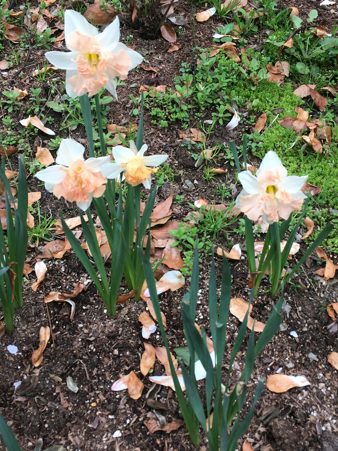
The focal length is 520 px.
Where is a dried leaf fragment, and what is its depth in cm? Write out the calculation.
Position in the image: (285, 382)
Opposite edges: (266, 384), (308, 381)
Apparent size = √((308 − 266)² + (384 − 381)²) = 42 px
True size ≈ 5.7 cm
Distance from the camera = focal length × true size / apparent size = 520 × 5.7 / 42 = 70.6 cm
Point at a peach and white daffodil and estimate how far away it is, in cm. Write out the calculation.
Position in the image: (93, 56)
Opposite edges: (65, 33), (124, 79)
Apparent size = √((124 − 65)² + (79 − 33)²) = 75 px
True size ≈ 8.4 cm
Distance from the camera = focal length × true size / apparent size = 520 × 8.4 / 75 = 58.2 cm
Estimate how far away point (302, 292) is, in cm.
82.3
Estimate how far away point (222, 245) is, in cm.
88.2
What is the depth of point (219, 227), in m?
0.883
